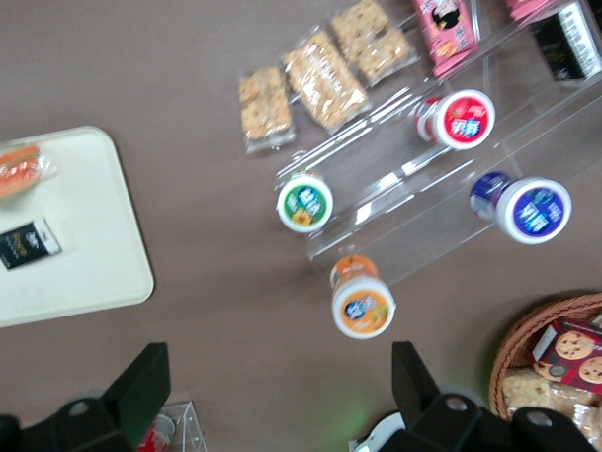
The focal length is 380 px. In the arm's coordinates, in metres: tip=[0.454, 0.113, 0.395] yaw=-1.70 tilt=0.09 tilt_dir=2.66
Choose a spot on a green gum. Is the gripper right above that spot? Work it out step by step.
Green gum: pixel (305, 204)
Going straight down, the gripper lands at: (305, 219)
Error right in the picture ≈ 0.001 m
Error up in the picture ≈ 0.016 m
Picture right, in the arm's axes = (cos(yaw), sin(yaw)) = (cos(-1.70), sin(-1.70)) = (-0.129, -0.992)
Picture up, in the arm's axes = (-sin(yaw), cos(yaw)) = (0.992, -0.129)
Move = error right × picture right + error up × picture up = 0.001 × (-0.129, -0.992) + 0.016 × (0.992, -0.129) = (0.016, -0.003) m
Target = tip + move = (0.454, 0.113) + (0.016, -0.003) = (0.470, 0.110) m
Length of the move = √(0.016² + (-0.003)²) = 0.016 m
Lined up (within 0.02 m)? 0.016 < 0.02, so yes
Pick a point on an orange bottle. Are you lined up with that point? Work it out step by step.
Orange bottle: pixel (361, 304)
Going straight down, the gripper lands at: (305, 219)
Error right in the picture ≈ 0.051 m
Error up in the picture ≈ -0.065 m
Picture right, in the arm's axes = (cos(yaw), sin(yaw)) = (cos(-1.70), sin(-1.70)) = (-0.129, -0.992)
Picture up, in the arm's axes = (-sin(yaw), cos(yaw)) = (0.992, -0.129)
Move = error right × picture right + error up × picture up = 0.051 × (-0.129, -0.992) + (-0.065) × (0.992, -0.129) = (-0.071, -0.042) m
Target = tip + move = (0.454, 0.113) + (-0.071, -0.042) = (0.383, 0.071) m
Length of the move = √((-0.071)² + (-0.042)²) = 0.082 m
Lined up (within 0.02 m)? 0.082 ≥ 0.02, so no
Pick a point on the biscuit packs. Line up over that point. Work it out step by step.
Biscuit packs: pixel (323, 71)
Going straight down, the gripper lands at: (305, 219)
Error right in the picture ≈ 0.021 m
Error up in the picture ≈ 0.161 m
Picture right, in the arm's axes = (cos(yaw), sin(yaw)) = (cos(-1.70), sin(-1.70)) = (-0.129, -0.992)
Picture up, in the arm's axes = (-sin(yaw), cos(yaw)) = (0.992, -0.129)
Move = error right × picture right + error up × picture up = 0.021 × (-0.129, -0.992) + 0.161 × (0.992, -0.129) = (0.157, -0.042) m
Target = tip + move = (0.454, 0.113) + (0.157, -0.042) = (0.611, 0.071) m
Length of the move = √(0.157² + (-0.042)²) = 0.163 m
Already lined up (within 0.02 m)? 0.163 ≥ 0.02, so no
